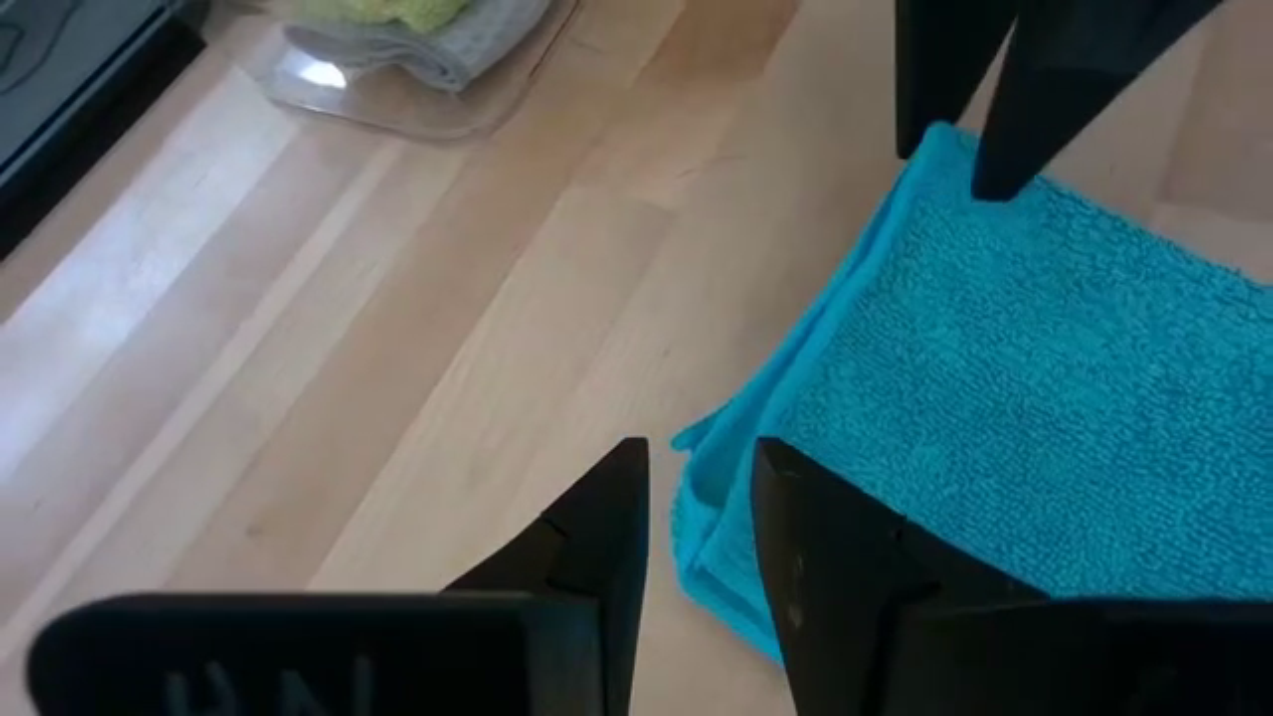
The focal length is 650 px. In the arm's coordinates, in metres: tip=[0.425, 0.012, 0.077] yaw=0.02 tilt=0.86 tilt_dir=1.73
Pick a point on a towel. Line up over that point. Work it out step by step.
Towel: pixel (1019, 370)
Going straight down, the gripper lands at: (724, 558)
Offset right in the picture ≈ 0.084 m
Offset up in the picture ≈ 0.046 m
Picture right, in the arm's axes = (cos(yaw), sin(yaw)) = (cos(0.02), sin(0.02)) = (1.000, 0.020)
Picture up, in the arm's axes = (-sin(yaw), cos(yaw)) = (-0.020, 1.000)
Move = offset right * picture right + offset up * picture up = 0.084 * (1.000, 0.020) + 0.046 * (-0.020, 1.000) = (0.083, 0.048) m
Target = tip + move = (0.425, 0.012) + (0.083, 0.048) = (0.508, 0.060) m
Distance to move = sqrt(0.083^2 + 0.048^2) = 0.096 m
Lined up to begin with (within 0.02 m)? 0.096 >= 0.02, so no
